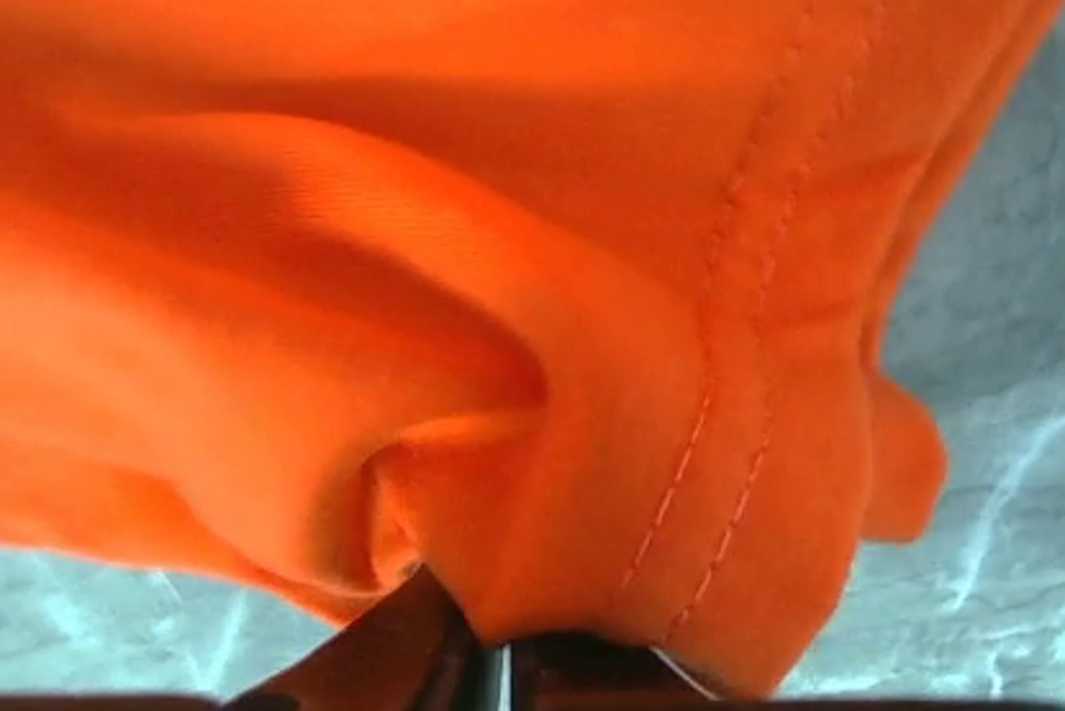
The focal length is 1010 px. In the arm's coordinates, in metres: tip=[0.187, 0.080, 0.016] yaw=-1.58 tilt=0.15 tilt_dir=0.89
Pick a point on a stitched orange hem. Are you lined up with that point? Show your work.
Stitched orange hem: pixel (732, 481)
Where the gripper would land: (513, 505)
Error right in the image ~ 0.028 m
Error up in the image ~ 0.036 m
Image right, in the arm's axes = (cos(yaw), sin(yaw)) = (cos(-1.58), sin(-1.58)) = (-0.009, -1.000)
Image up, in the arm's axes = (-sin(yaw), cos(yaw)) = (1.000, -0.009)
Move = error right * image right + error up * image up = 0.028 * (-0.009, -1.000) + 0.036 * (1.000, -0.009) = (0.036, -0.028) m
Goal = tip + move = (0.187, 0.080) + (0.036, -0.028) = (0.223, 0.052) m
Distance to move = sqrt(0.036**2 + (-0.028)**2) = 0.046 m
Lined up (within 0.02 m)? 0.046 >= 0.02, so no
